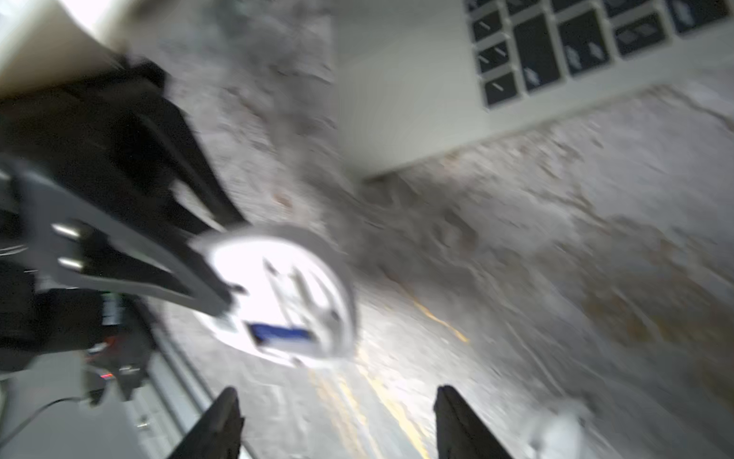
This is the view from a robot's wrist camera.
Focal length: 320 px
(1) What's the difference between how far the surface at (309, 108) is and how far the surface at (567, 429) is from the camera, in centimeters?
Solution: Approx. 10.3 centimetres
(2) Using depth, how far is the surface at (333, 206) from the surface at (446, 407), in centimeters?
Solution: Approx. 15.9 centimetres
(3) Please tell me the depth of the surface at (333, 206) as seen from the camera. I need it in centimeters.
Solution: Approx. 22.8 centimetres
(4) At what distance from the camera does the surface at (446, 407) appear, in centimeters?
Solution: Approx. 8.8 centimetres
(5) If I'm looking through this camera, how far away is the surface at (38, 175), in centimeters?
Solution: Approx. 9.1 centimetres
